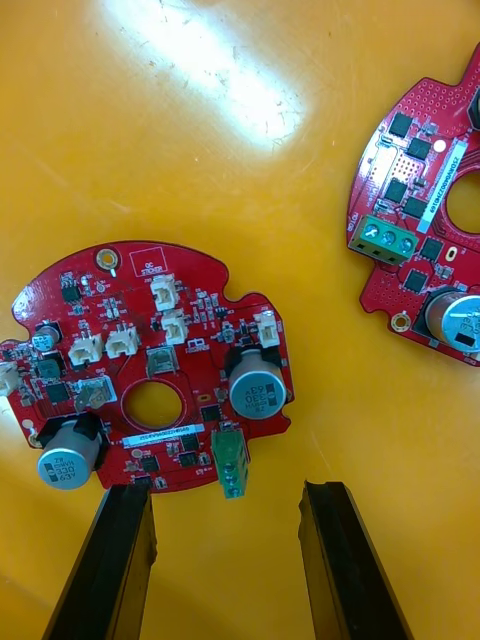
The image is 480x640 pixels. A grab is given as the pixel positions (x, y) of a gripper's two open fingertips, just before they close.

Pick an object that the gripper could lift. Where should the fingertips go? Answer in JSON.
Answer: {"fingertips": [[208, 325], [310, 393]]}

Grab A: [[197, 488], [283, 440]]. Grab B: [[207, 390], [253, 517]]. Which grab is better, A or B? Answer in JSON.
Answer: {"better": "A", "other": "blocked"}

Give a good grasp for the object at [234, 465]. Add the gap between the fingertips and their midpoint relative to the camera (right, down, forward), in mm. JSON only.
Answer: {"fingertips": [[186, 467], [276, 442]], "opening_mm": 32, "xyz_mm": [0, 49, 132]}

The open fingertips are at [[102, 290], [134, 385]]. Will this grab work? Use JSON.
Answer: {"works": true}

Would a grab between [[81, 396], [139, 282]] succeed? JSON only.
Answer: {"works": false, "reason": "blocked"}

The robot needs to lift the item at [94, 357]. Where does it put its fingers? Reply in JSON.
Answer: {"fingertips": [[81, 275], [132, 401]]}

